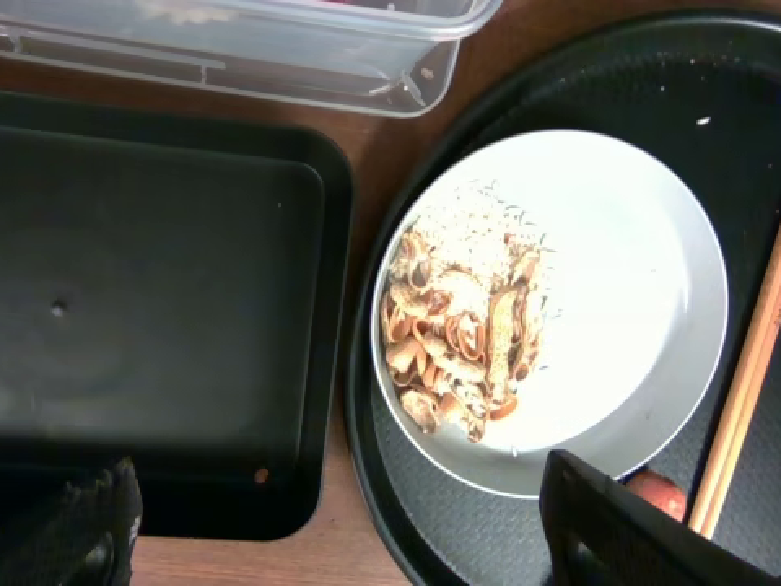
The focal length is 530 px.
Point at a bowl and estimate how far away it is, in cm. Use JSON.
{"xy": [615, 384], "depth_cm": 28.9}
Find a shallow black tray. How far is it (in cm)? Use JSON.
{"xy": [88, 253], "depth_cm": 25.5}
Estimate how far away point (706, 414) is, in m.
0.30
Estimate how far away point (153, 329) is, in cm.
26.3
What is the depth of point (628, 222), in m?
0.28
